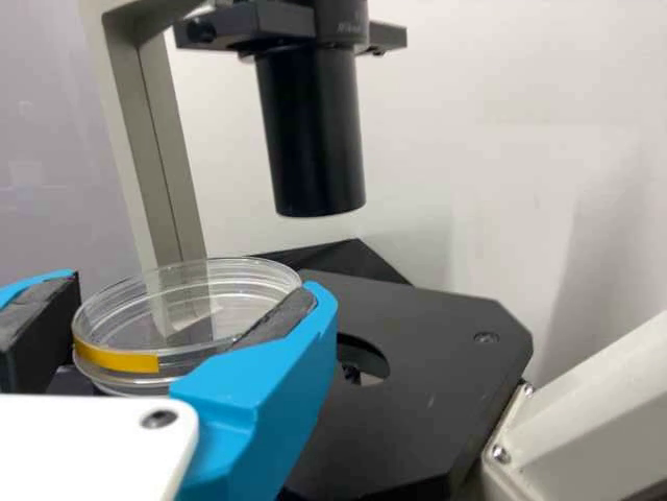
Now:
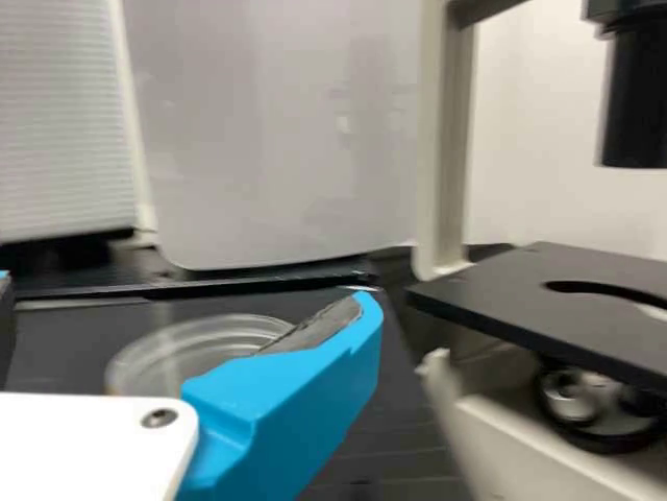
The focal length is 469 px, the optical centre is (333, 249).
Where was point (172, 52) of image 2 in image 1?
out of view
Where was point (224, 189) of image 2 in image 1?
out of view
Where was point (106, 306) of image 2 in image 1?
out of view
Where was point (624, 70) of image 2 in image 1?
[265, 102]
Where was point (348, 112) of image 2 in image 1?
[63, 143]
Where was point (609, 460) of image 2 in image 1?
out of view
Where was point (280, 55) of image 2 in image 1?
out of view
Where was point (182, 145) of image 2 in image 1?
out of view
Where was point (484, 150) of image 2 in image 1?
hidden
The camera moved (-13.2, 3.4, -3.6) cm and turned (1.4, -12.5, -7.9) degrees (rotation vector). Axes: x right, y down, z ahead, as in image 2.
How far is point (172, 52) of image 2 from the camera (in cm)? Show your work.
Match in image 1: out of view, so can't triangulate
Depth by eye ≈ 39.0 cm
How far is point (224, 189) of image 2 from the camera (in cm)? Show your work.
Match in image 1: out of view, so can't triangulate
Depth by eye ≈ 44.1 cm
